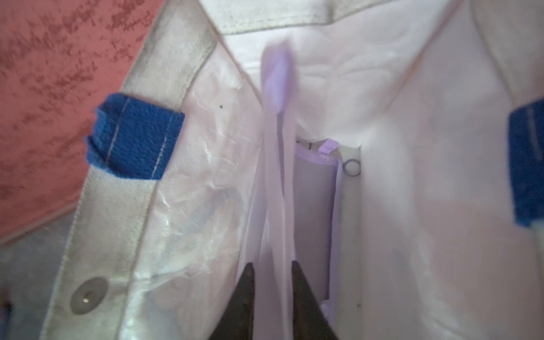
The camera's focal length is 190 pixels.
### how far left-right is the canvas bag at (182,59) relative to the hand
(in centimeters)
4.8 cm left

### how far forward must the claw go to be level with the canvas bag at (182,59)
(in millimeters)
54 mm

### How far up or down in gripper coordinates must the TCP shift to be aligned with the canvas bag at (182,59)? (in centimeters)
9.1 cm up

